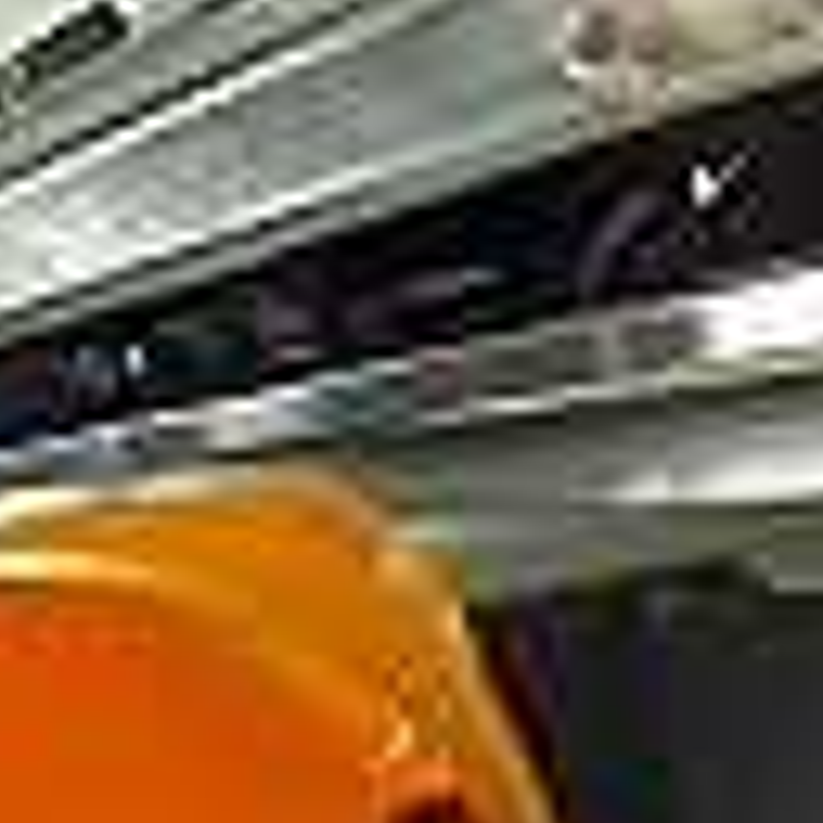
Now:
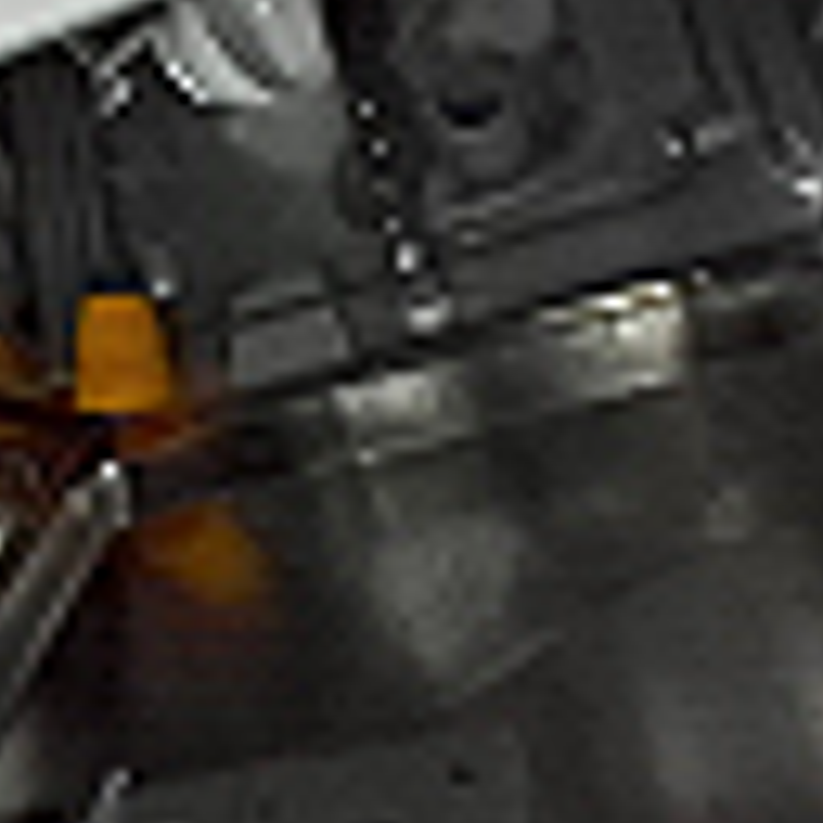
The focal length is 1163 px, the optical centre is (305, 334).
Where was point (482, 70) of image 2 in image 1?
out of view
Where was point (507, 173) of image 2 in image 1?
out of view
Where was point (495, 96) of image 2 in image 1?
out of view
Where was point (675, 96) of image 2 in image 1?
out of view
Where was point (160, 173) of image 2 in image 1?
out of view
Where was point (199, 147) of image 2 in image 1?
out of view
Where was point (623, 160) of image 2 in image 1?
out of view
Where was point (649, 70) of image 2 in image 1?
out of view
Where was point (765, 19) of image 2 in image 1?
out of view
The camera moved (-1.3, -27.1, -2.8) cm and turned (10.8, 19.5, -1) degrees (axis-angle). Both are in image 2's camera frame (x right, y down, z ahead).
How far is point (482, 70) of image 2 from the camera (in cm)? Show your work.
Same point in image 1: out of view, so can't triangulate
Depth by eye ≈ 92.0 cm
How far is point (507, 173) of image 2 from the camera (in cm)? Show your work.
Same point in image 1: out of view, so can't triangulate
Depth by eye ≈ 89.6 cm
